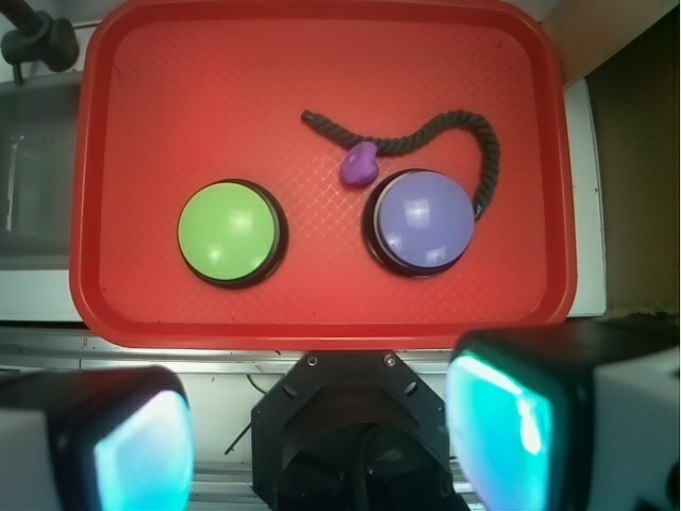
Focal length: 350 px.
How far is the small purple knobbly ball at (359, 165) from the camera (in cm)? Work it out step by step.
Actual size ≈ 3.2 cm
Edge pixels: (359, 143), (359, 185)
Size in pixels = 185 - 143 = 42 px
Distance = focal length × actual size / size in pixels = 350 × 3.2 / 42 = 26.7 cm
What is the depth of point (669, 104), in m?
0.223
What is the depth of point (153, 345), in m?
0.271
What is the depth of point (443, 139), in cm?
29.3
